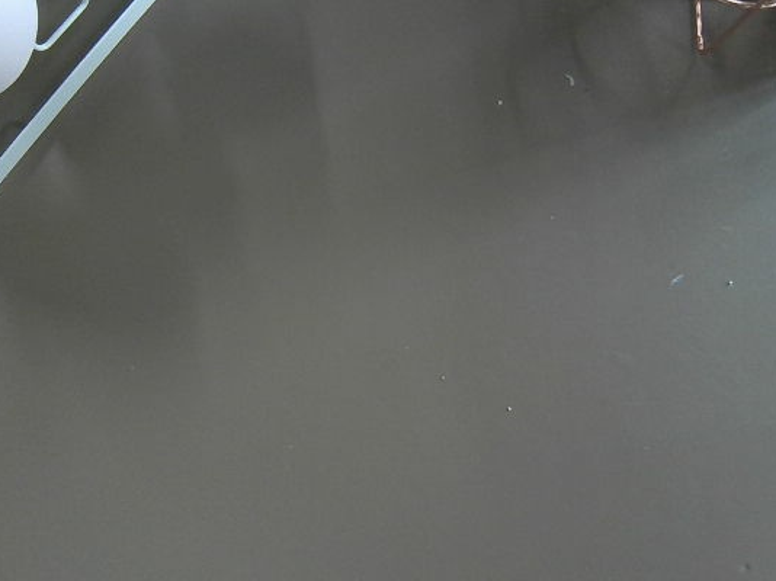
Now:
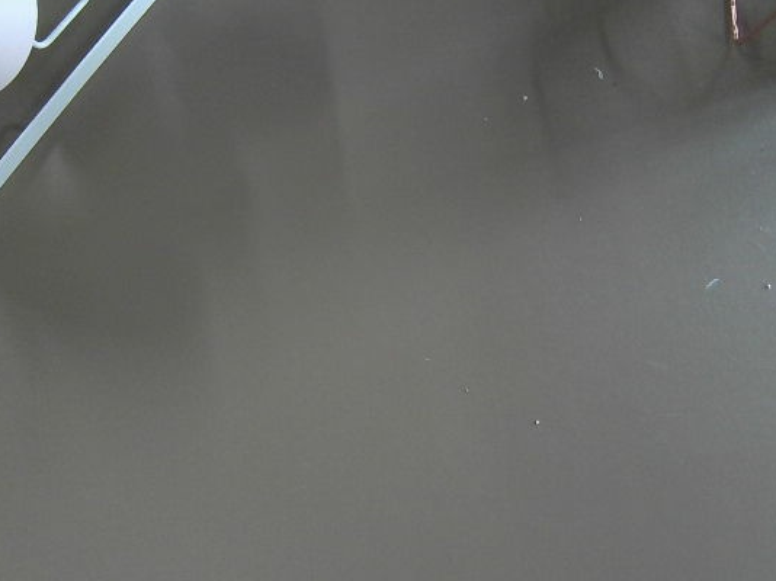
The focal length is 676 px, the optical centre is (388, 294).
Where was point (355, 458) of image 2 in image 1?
[335, 441]
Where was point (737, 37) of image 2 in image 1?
[702, 47]
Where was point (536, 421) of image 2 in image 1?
[508, 409]
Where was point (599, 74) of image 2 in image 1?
[570, 81]
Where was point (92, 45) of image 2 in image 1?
[90, 48]
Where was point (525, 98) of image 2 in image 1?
[500, 102]
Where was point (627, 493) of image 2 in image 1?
[592, 477]
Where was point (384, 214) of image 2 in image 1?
[365, 211]
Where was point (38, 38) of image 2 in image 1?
[39, 41]
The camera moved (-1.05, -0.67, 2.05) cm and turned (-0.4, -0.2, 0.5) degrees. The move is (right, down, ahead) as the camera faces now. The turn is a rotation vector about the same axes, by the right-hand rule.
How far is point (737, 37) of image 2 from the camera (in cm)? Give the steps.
Match in image 1: (702, 47)
Lens distortion: small
With the camera's turn undone = (702, 47) rotated by (0.4, 0.2, -0.5) degrees = (703, 38)
Parallax in x = 703 - 737 = -34 px
Pixels from centre = 703 - 388 = 315 px
Depth = (focal length * move right - pixels from centre * move ahead) / parallax = (676 * (-1.05) - 315 * 2.05) / (-34) = (-709.8 - 645.75) / (-34) = -1355.55 / (-34) = 39.9 cm
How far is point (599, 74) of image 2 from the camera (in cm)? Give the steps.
Match in image 1: (570, 81)
Lens distortion: small
With the camera's turn undone = (570, 81) rotated by (0.4, 0.2, -0.5) degrees = (571, 74)
Parallax in x = 571 - 599 = -28 px
Pixels from centre = 571 - 388 = 183 px
Depth = (focal length * move right - pixels from centre * move ahead) / parallax = (676 * (-1.05) - 183 * 2.05) / (-28) = (-709.8 - 375.15) / (-28) = -1084.95 / (-28) = 38.7 cm
